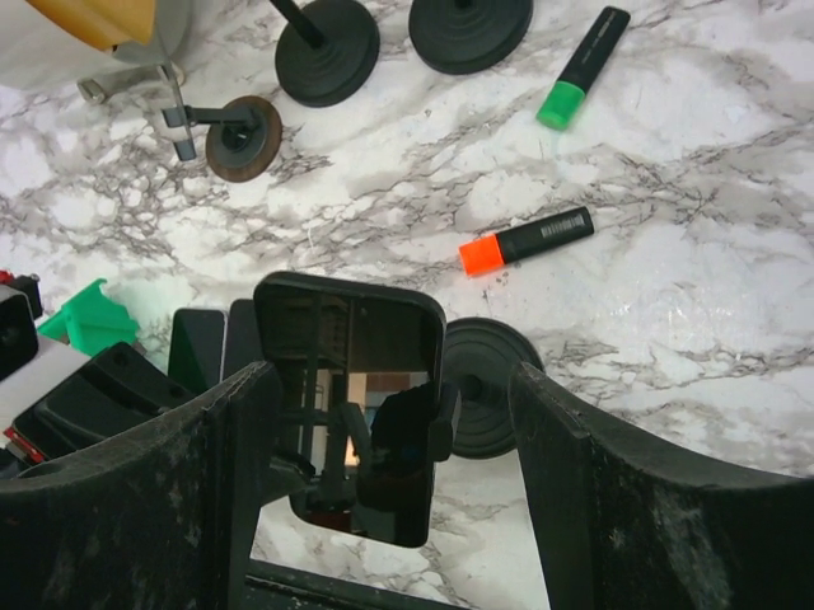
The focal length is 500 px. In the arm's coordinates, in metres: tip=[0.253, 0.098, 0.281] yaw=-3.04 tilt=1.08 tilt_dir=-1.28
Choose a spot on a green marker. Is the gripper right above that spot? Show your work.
Green marker: pixel (594, 50)
Spot straight below the gripper: (435, 378)
Error right in the image: about 0.076 m
Error up in the image: about 0.265 m
Image right, in the arm's axes = (cos(yaw), sin(yaw)) = (cos(-3.04), sin(-3.04)) = (-0.995, -0.101)
Image up, in the arm's axes = (-sin(yaw), cos(yaw)) = (0.101, -0.995)
Move = error right * image right + error up * image up = 0.076 * (-0.995, -0.101) + 0.265 * (0.101, -0.995) = (-0.049, -0.271) m
New position = tip + move = (0.253, 0.098) + (-0.049, -0.271) = (0.204, -0.173) m
Length of the move = sqrt((-0.049)^2 + (-0.271)^2) = 0.275 m
Lined up (within 0.02 m)? 0.275 >= 0.02, so no
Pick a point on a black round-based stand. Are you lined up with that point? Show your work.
Black round-based stand: pixel (462, 37)
Spot straight below the gripper: (435, 378)
Error right in the image: about -0.030 m (measured parallel to the ground, though from here the point appears right of the landing spot)
Error up in the image: about 0.303 m
Image right, in the arm's axes = (cos(yaw), sin(yaw)) = (cos(-3.04), sin(-3.04)) = (-0.995, -0.101)
Image up, in the arm's axes = (-sin(yaw), cos(yaw)) = (0.101, -0.995)
Move = error right * image right + error up * image up = -0.030 * (-0.995, -0.101) + 0.303 * (0.101, -0.995) = (0.060, -0.298) m
New position = tip + move = (0.253, 0.098) + (0.060, -0.298) = (0.313, -0.200) m
Length of the move = sqrt(0.060^2 + (-0.298)^2) = 0.304 m
Lined up (within 0.02 m)? 0.304 >= 0.02, so no
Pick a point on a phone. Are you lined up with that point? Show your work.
Phone: pixel (199, 329)
Spot straight below the gripper: (435, 378)
Error right in the image: about -0.314 m
Error up in the image: about 0.064 m
Image right, in the arm's axes = (cos(yaw), sin(yaw)) = (cos(-3.04), sin(-3.04)) = (-0.995, -0.101)
Image up, in the arm's axes = (-sin(yaw), cos(yaw)) = (0.101, -0.995)
Move = error right * image right + error up * image up = -0.314 * (-0.995, -0.101) + 0.064 * (0.101, -0.995) = (0.319, -0.032) m
New position = tip + move = (0.253, 0.098) + (0.319, -0.032) = (0.572, 0.066) m
Length of the move = sqrt(0.319^2 + (-0.032)^2) = 0.321 m
Lined up (within 0.02 m)? 0.321 >= 0.02, so no
